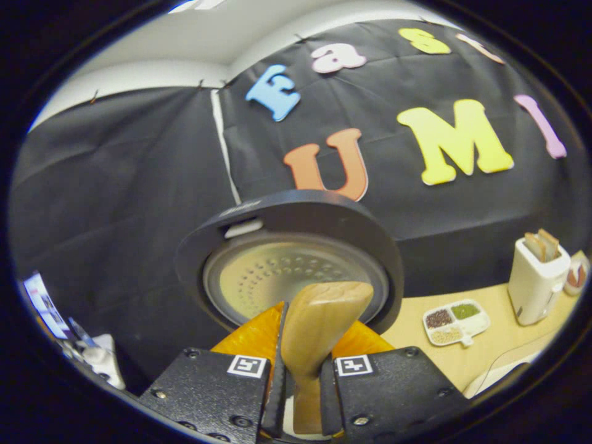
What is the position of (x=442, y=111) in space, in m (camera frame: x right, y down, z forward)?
(0.504, -0.438, 0.437)

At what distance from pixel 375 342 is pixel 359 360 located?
2.7 cm

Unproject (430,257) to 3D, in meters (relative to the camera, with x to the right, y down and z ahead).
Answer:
(0.442, 0.130, 0.535)

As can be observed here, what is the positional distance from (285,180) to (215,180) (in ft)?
1.188

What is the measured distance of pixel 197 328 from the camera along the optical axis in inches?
28.69

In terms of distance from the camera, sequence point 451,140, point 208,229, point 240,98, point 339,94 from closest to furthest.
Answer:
point 208,229
point 451,140
point 339,94
point 240,98

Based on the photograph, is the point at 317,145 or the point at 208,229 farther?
the point at 317,145

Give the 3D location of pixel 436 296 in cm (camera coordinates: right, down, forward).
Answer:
(40.7, 24.3, 42.8)

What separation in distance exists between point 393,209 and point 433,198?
0.480 feet

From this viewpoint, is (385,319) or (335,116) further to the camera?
(335,116)

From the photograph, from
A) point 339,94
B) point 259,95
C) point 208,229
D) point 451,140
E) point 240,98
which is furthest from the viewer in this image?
point 240,98

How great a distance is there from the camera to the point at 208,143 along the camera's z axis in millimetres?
896

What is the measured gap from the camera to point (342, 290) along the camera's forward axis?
77mm

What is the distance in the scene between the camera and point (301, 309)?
0.239 feet

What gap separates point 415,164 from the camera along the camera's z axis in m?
0.539

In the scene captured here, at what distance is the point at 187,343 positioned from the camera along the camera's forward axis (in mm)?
650

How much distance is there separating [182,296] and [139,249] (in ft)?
1.091

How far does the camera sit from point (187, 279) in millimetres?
150

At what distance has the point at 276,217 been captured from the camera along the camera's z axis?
0.117 m

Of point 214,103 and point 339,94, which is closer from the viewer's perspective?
point 339,94

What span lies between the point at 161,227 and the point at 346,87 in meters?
1.130

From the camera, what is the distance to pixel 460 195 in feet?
1.515

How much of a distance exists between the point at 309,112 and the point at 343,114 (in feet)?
0.500
